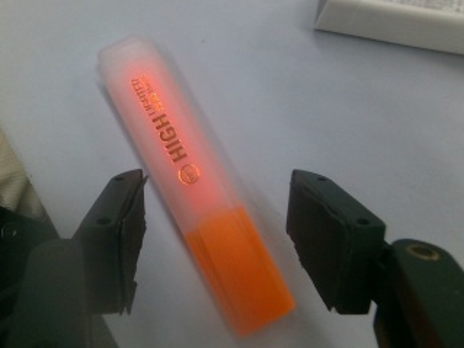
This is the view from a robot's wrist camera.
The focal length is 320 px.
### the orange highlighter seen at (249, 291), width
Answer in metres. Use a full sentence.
The width of the orange highlighter seen at (249, 291) is 0.025 metres.

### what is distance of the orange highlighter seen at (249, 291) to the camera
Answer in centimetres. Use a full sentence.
From where the picture was taken, the orange highlighter seen at (249, 291) is about 11.2 centimetres away.

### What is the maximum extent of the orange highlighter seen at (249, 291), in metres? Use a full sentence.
The length of the orange highlighter seen at (249, 291) is about 0.125 metres.

